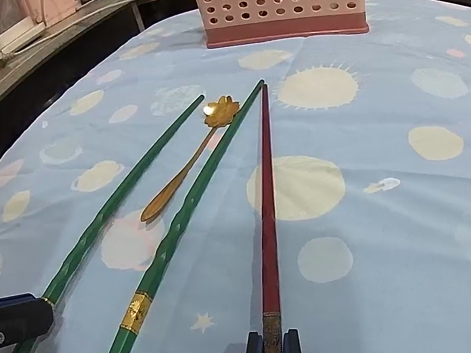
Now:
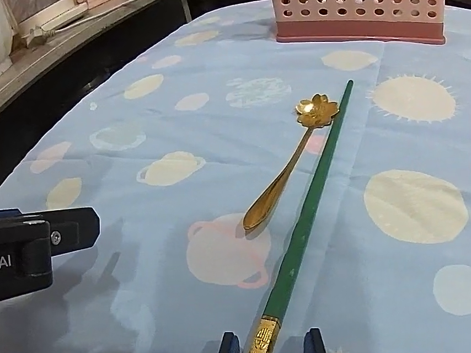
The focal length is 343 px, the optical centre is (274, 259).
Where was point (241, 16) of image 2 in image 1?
[182, 26]
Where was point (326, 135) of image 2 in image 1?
[224, 133]
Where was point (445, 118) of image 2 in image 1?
[344, 103]
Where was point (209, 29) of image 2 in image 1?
[151, 41]
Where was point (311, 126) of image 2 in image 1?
[215, 125]
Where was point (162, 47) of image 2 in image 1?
[109, 61]
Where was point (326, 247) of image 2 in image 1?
[207, 231]
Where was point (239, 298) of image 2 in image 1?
[135, 279]
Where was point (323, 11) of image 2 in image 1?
[245, 15]
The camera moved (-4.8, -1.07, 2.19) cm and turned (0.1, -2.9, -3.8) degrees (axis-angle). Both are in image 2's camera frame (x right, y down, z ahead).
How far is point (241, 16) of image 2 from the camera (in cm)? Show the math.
In image 1: (182, 26)
Lens distortion: too large to triangulate
Depth ≈ 41.4 cm
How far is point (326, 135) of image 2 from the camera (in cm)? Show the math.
In image 1: (224, 133)
Lens distortion: too large to triangulate
Depth ≈ 20.1 cm
